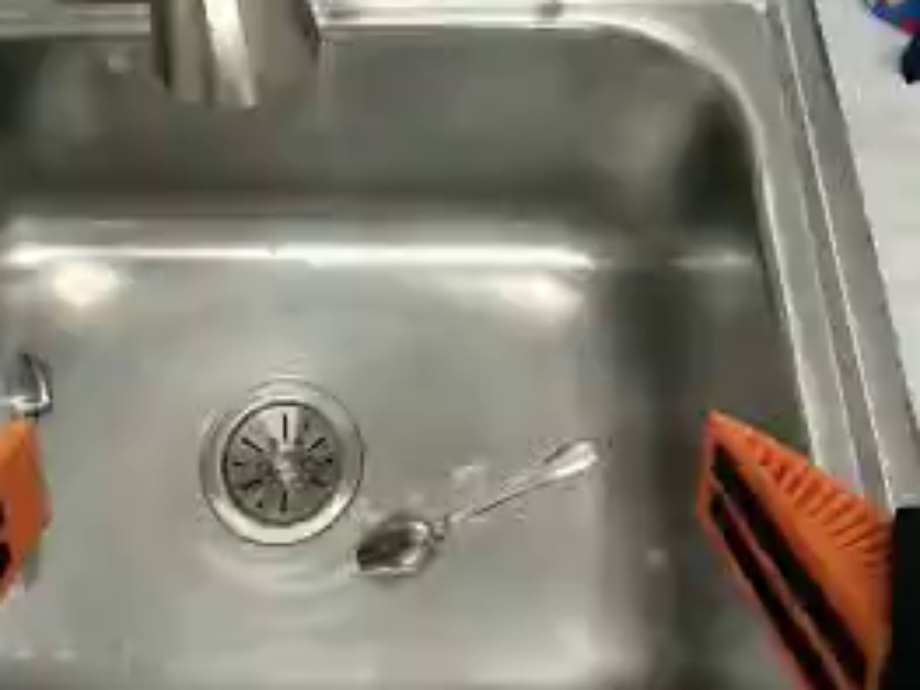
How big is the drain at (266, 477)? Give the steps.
Physical size ≈ 11.0 cm
Edges: (223, 521), (337, 407)
Size in pixels = √((337 - 223)² + (521 - 407)²) = 161 px
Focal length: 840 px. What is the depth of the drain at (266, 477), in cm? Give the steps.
Distance from the camera = focal length × physical size / size in pixels = 840 × 11.0 / 161 = 57.4 cm
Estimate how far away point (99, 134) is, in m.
0.570
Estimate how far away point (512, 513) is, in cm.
56.1
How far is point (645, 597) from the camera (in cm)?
50.7
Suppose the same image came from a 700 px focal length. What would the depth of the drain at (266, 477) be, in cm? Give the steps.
Distance from the camera = focal length × physical size / size in pixels = 700 × 11.0 / 161 = 47.8 cm
